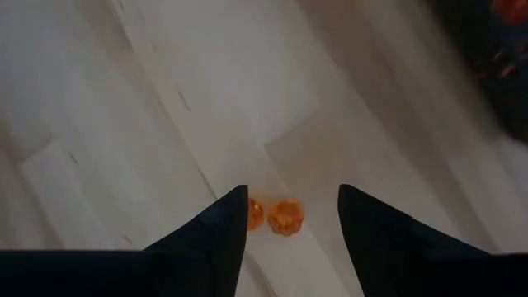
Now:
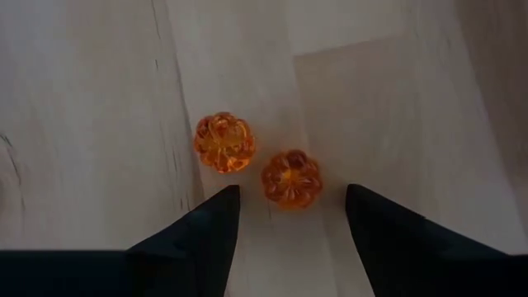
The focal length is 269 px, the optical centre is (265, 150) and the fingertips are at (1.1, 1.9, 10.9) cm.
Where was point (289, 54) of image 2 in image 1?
[260, 143]
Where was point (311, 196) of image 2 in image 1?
[299, 224]
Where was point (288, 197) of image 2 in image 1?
[286, 231]
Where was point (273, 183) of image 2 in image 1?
[275, 225]
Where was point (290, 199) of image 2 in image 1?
[288, 232]
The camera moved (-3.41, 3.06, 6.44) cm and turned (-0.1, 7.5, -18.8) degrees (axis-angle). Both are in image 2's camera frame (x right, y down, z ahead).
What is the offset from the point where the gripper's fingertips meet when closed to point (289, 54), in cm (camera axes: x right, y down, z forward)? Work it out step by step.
In image 1: (260, 143)
Lens distortion: small
Corrected for the turn = (260, 143) rotated by (0.1, -7.5, 18.8) degrees = (228, 135)
Shift in y = 135 − 54 = 81 px
Pixels from centre = 135 − 150 = -15 px
Depth = (focal length × move down − pixels from centre × move ahead) ÷ shift = (269 × 3.06 − (-15) × 6.44) ÷ 81 = (823.14 − (-96.6)) ÷ 81 = 919.74 ÷ 81 = 11.4 cm
Right of the camera = (x − centre x) × depth ÷ focal length = (289 − 265) × 11.4 ÷ 269 = 1.0 cm
Down from the camera = (y − centre y) × depth ÷ focal length = (54 − 150) × 11.4 ÷ 269 = -4.1 cm
From the fingertips = (right, down, depth) − fingertips = (1.0, -4.1, 11.4) − (1.1, 1.9, 10.9) = (-0.1, -6.0, 0.5) cm
Between the fingers? no
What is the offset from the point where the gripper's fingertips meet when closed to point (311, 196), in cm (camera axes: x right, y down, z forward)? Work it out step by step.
In image 1: (299, 224)
Lens distortion: small
Corrected for the turn = (299, 224) rotated by (0.1, -7.5, 18.8) degrees = (239, 225)
Shift in x = 239 − 311 = -72 px
Pixels from centre = 239 − 265 = -26 px
Depth = (focal length × move right − pixels from centre × move ahead) ÷ shift = (269 × (-3.41) − (-26) × 6.44) ÷ (-72) = (-917.29 − (-167.44)) ÷ (-72) = -749.85 ÷ (-72) = 10.4 cm
Right of the camera = (x − centre x) × depth ÷ focal length = (311 − 265) × 10.4 ÷ 269 = 1.8 cm
Down from the camera = (y − centre y) × depth ÷ focal length = (196 − 150) × 10.4 ÷ 269 = 1.8 cm
From the fingertips = (right, down, depth) − fingertips = (1.8, 1.8, 10.4) − (1.1, 1.9, 10.9) = (0.7, -0.1, -0.5) cm
Between the fingers? yes
